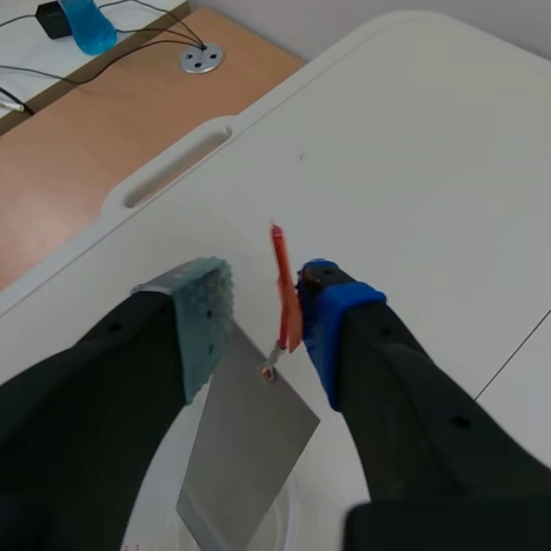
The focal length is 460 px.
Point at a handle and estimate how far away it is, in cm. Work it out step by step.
Location: (198, 145)
Opposite edges: (103, 213), (232, 119)
Size in the image = sqrt((232 - 103)^2 + (213 - 119)^2) = 160 px
Actual size ≈ 12.9 cm
Distance from the camera = focal length * actual size / size in the image = 460 * 12.9 / 160 = 37.1 cm
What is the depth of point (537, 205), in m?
0.32
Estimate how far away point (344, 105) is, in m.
0.38
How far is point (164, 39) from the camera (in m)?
0.81
